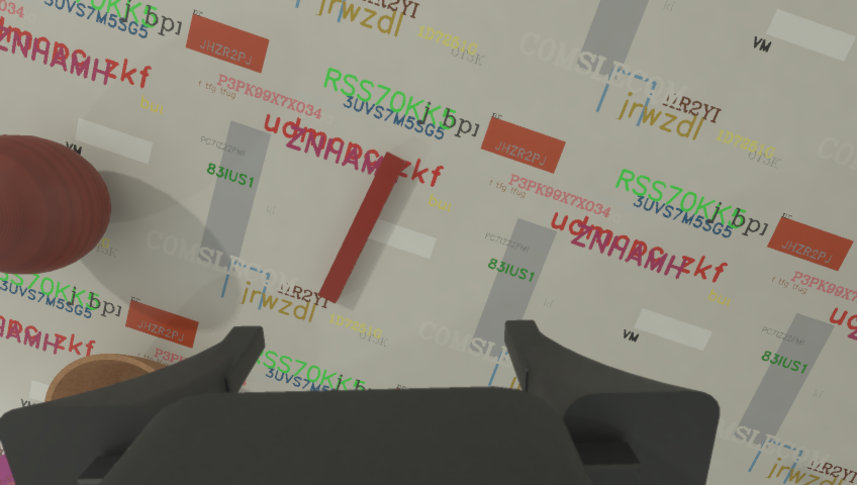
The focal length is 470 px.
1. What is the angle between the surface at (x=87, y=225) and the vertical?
About 7 deg.
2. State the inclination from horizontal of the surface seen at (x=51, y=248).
About 63 deg.
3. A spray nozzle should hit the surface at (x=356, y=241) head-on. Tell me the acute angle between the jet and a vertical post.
About 0 deg.
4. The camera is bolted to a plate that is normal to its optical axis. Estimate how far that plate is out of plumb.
About 79 deg.
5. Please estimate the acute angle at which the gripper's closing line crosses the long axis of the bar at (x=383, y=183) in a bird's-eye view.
About 62 deg.
